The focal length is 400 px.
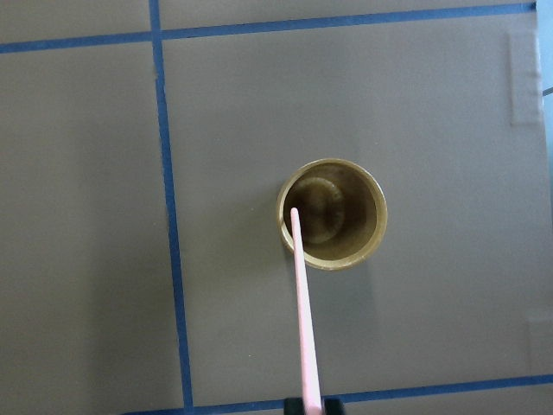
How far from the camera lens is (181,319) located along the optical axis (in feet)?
1.414

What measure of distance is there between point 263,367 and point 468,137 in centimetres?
33.6

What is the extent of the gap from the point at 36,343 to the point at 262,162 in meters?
0.311

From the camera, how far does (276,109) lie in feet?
1.422

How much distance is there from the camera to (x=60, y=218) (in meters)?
0.427

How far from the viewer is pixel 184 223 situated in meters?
0.431

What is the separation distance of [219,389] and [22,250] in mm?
258

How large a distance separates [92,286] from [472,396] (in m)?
0.431

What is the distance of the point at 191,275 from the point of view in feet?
1.416

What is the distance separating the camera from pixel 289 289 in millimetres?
435

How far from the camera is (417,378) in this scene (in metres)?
0.436

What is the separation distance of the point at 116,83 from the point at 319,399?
1.285 feet

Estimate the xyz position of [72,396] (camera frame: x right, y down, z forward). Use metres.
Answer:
(-0.221, 0.205, 0.428)

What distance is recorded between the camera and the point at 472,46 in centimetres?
43.7

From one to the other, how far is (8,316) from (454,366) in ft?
1.596

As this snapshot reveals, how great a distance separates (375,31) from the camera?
43.5cm

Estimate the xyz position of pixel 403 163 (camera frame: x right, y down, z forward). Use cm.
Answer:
(13.8, -4.6, 43.6)

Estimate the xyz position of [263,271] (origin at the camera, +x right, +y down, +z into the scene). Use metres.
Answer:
(-0.016, 0.070, 0.434)
